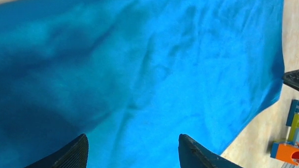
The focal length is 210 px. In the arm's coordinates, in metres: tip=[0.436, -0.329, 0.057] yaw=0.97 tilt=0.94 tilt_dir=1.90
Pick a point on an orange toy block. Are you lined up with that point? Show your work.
Orange toy block: at (288, 152)
Going straight down, the gripper lands at: (106, 130)
Offset right in the image ≈ 0.394 m
Offset up in the image ≈ -0.101 m
Image right, in the arm's axes = (cos(yaw), sin(yaw)) = (cos(0.97), sin(0.97)) = (0.565, 0.825)
Image up, in the arm's axes = (-sin(yaw), cos(yaw)) = (-0.825, 0.565)
Move = offset right * image right + offset up * image up = 0.394 * (0.565, 0.825) + (-0.101) * (-0.825, 0.565) = (0.306, 0.268) m
Goal = tip + move = (0.436, -0.329) + (0.306, 0.268) = (0.742, -0.061) m
Length of the move = sqrt(0.306^2 + 0.268^2) = 0.407 m
Lined up (within 0.02 m)? 0.407 >= 0.02, so no
